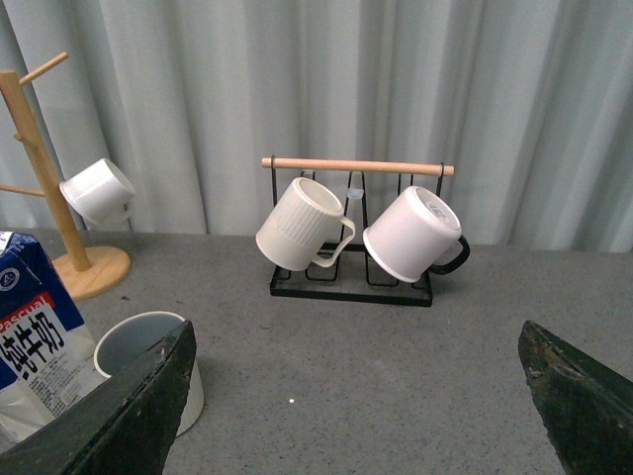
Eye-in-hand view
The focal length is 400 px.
**quick q: pixel (x=504, y=231) farther from cam than the spot seen at (x=40, y=346)? Write 1 for yes and 0 for no.**
1

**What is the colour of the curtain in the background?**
Light grey

**Between pixel (x=27, y=231) and the cup seen at (x=124, y=341), which is nearer the lens?**
The cup seen at (x=124, y=341).

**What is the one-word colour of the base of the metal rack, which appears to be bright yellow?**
Black

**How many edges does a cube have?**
A cube has twelve edges.

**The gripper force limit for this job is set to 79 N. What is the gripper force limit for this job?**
The gripper force limit for this job is 79 N.

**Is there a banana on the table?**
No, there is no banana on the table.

